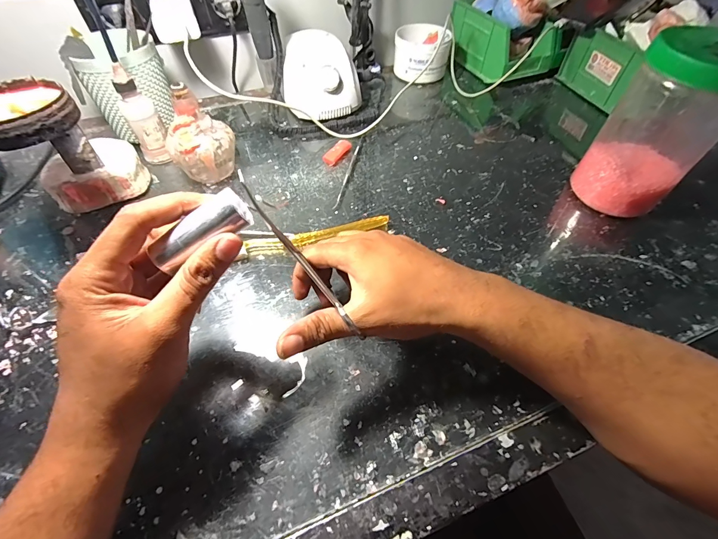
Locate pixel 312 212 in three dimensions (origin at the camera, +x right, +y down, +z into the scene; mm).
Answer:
(-54, -65, 395)

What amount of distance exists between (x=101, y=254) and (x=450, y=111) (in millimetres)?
503

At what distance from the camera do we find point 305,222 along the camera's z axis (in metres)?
0.385

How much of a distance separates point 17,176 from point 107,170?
0.152 m

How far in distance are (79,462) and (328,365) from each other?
0.160 metres

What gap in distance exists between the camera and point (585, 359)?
0.709 ft

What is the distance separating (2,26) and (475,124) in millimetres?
621

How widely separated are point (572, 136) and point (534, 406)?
1.743ft

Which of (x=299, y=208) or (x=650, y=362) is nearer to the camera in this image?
(x=650, y=362)

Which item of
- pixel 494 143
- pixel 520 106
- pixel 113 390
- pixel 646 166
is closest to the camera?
pixel 113 390

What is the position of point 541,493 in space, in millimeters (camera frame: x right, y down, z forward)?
(258, 316, 486)

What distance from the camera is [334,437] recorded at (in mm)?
252

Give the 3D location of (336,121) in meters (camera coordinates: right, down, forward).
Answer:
(-0.032, -0.211, 0.491)

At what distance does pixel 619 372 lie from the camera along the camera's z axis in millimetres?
213

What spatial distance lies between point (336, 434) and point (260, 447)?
55 mm

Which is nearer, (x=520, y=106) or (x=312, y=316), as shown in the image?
(x=312, y=316)

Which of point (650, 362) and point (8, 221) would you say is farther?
point (8, 221)

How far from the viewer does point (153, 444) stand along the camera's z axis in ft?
0.803

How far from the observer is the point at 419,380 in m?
0.277

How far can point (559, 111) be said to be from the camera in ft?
1.996

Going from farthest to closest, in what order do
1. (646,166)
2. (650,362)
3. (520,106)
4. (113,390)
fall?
(520,106), (646,166), (650,362), (113,390)

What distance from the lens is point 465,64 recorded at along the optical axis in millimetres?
627

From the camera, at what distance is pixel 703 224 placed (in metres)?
0.385
